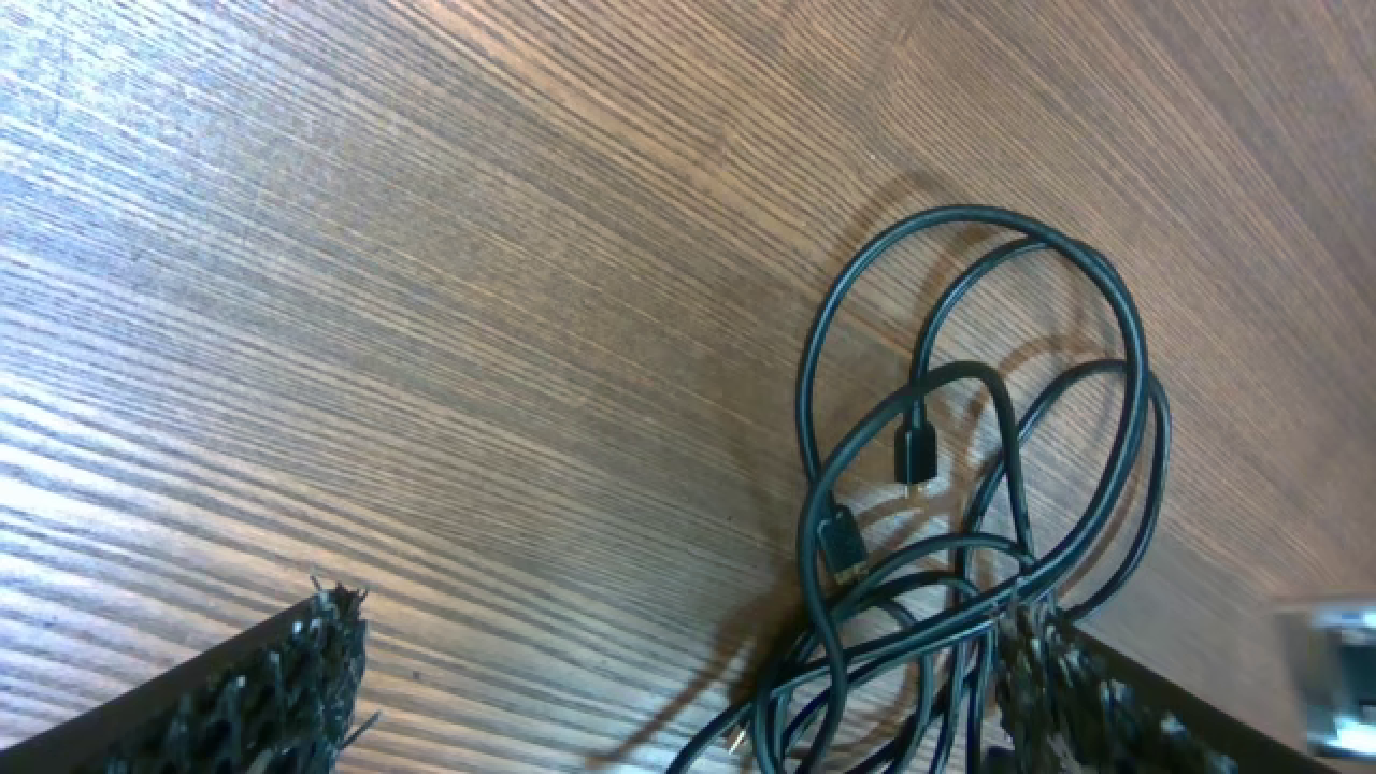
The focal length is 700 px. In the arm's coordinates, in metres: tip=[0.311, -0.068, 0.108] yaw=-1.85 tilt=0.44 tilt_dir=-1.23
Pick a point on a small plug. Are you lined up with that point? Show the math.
Small plug: pixel (839, 534)
Spot straight below the gripper: (537, 423)
Gap right in the picture ≈ 0.107 m
Gap up in the picture ≈ -0.050 m
Picture right, in the arm's axes = (cos(yaw), sin(yaw)) = (cos(-1.85), sin(-1.85)) = (-0.276, -0.961)
Picture up, in the arm's axes = (-sin(yaw), cos(yaw)) = (0.961, -0.276)
Move = gap right × picture right + gap up × picture up = 0.107 × (-0.276, -0.961) + (-0.050) × (0.961, -0.276) = (-0.078, -0.089) m
Goal = tip + move = (0.311, -0.068) + (-0.078, -0.089) = (0.233, -0.157) m
Distance to move = √((-0.078)² + (-0.089)²) = 0.118 m
Lined up (within 0.02 m)? 0.118 ≥ 0.02, so no
